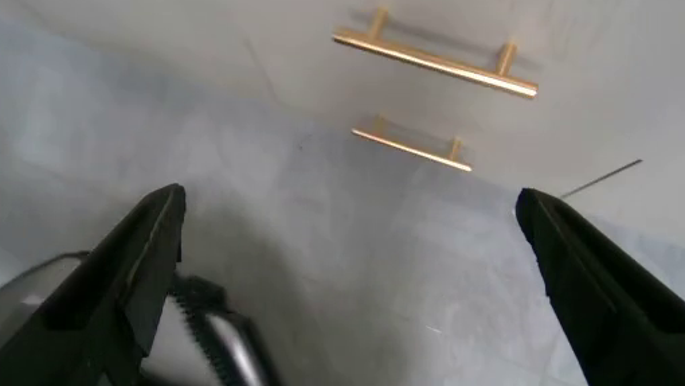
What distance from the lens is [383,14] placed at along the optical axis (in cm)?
34.0

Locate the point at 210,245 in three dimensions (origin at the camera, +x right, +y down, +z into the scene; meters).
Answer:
(-0.231, 0.092, 0.757)

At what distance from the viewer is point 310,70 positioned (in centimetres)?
49.7

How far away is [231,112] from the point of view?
80.1cm

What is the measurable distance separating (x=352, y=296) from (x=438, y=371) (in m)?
0.178

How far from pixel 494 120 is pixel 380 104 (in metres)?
0.129

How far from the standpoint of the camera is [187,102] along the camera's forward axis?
815 mm

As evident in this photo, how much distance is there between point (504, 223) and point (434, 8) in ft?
1.603

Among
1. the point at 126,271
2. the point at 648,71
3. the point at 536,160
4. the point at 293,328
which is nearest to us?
the point at 126,271

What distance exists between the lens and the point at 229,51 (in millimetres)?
527

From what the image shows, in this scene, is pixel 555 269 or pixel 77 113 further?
pixel 77 113

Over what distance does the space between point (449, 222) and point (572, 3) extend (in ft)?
1.617

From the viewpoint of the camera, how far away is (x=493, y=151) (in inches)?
21.29

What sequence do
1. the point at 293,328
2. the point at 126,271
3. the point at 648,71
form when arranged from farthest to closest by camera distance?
1. the point at 293,328
2. the point at 648,71
3. the point at 126,271

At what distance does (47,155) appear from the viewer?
2.727 feet

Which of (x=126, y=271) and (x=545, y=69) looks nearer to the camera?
(x=126, y=271)

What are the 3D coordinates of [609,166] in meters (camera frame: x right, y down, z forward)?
(0.275, -0.027, 0.466)

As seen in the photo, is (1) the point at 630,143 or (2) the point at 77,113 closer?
(1) the point at 630,143

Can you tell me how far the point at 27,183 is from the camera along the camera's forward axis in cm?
82.5

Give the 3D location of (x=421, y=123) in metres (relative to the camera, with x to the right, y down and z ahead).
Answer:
(0.093, -0.082, 0.529)

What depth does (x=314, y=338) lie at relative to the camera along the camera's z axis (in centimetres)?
72.3

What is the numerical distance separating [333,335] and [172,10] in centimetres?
52.8

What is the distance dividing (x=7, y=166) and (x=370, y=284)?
747 millimetres
